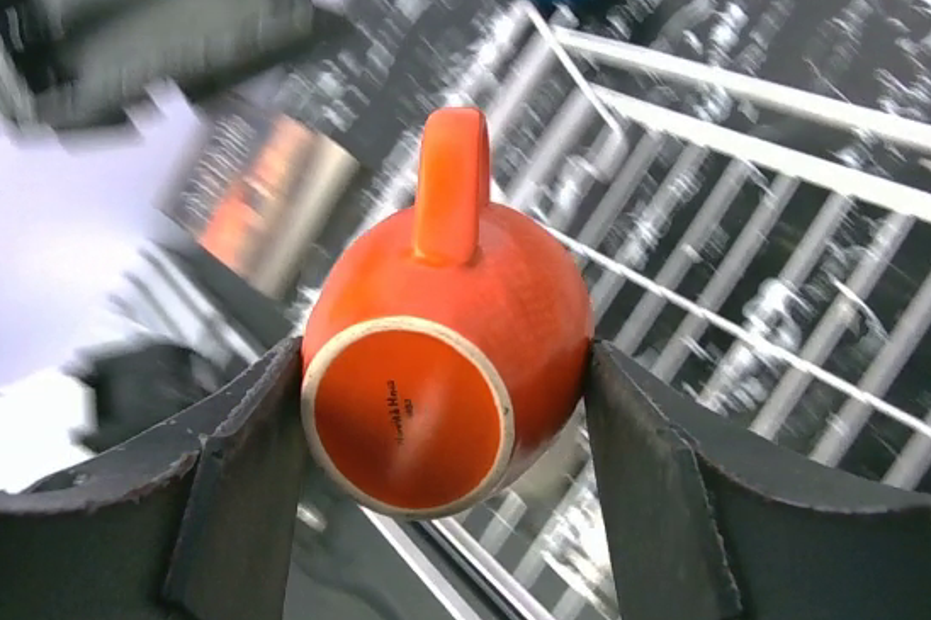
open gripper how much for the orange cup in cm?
5.6 centimetres

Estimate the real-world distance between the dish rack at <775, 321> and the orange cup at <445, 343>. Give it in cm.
29.7 centimetres

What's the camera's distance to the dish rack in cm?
35.2 centimetres

